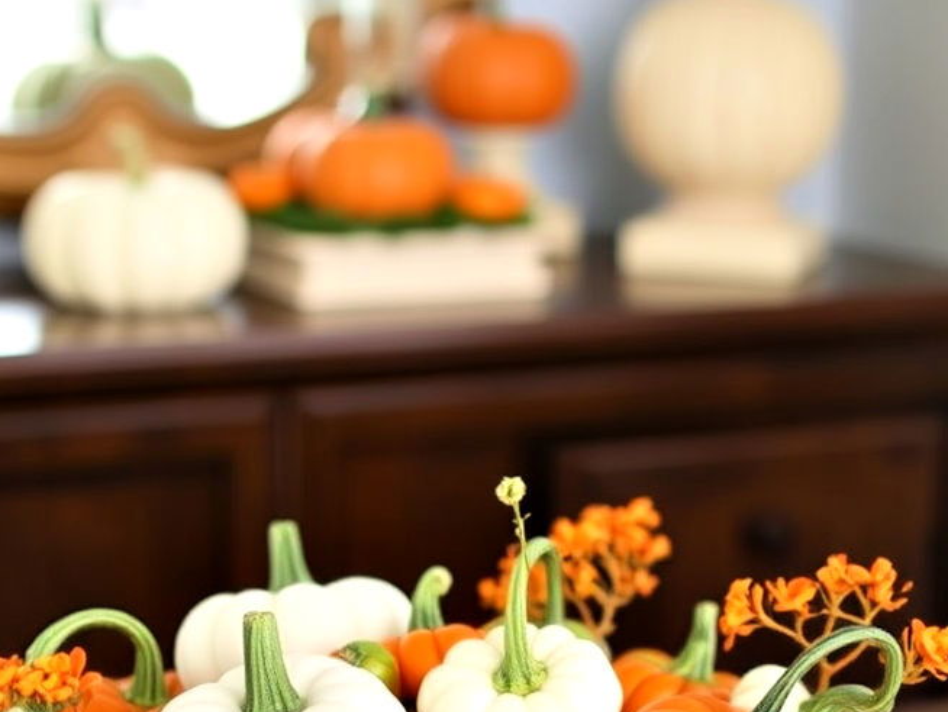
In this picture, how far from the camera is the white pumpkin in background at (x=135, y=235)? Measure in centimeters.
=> 260.0 cm
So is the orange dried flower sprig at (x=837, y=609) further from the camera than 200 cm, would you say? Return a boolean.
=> false
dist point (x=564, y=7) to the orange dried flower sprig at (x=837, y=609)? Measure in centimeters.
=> 196.1 cm
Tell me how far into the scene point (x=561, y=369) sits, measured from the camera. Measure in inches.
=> 105.0 in
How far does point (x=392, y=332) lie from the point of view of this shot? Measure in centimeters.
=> 257.1 cm
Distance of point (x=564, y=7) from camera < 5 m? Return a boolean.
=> true
